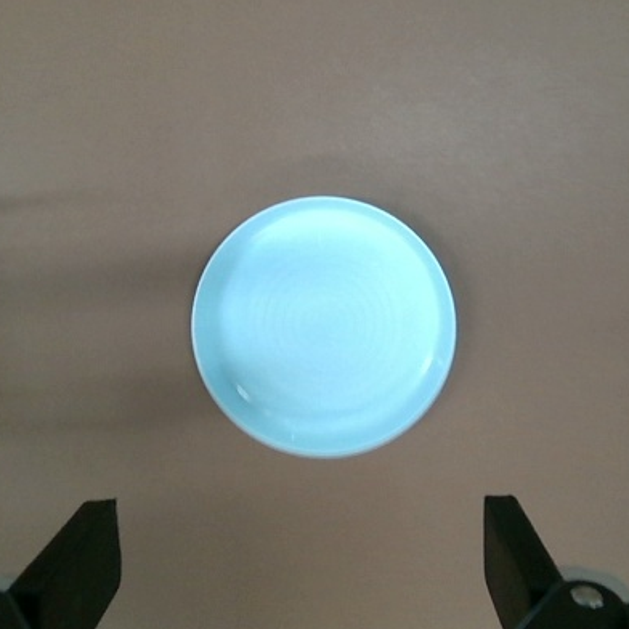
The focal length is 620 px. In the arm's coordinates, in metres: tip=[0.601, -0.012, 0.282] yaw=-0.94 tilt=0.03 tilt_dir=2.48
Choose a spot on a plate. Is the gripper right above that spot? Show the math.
Plate: at (324, 328)
Going straight down, the gripper lands at: (335, 317)
Error right in the picture ≈ -0.007 m
Error up in the picture ≈ -0.008 m
Picture right, in the arm's axes = (cos(yaw), sin(yaw)) = (cos(-0.94), sin(-0.94)) = (0.590, -0.808)
Picture up, in the arm's axes = (-sin(yaw), cos(yaw)) = (0.808, 0.590)
Move = error right × picture right + error up × picture up = -0.007 × (0.590, -0.808) + (-0.008) × (0.808, 0.590) = (-0.011, 0.001) m
Target = tip + move = (0.601, -0.012) + (-0.011, 0.001) = (0.590, -0.011) m
Distance to move = √((-0.011)² + 0.001²) = 0.011 m
Lined up (within 0.02 m)? 0.011 < 0.02, so yes
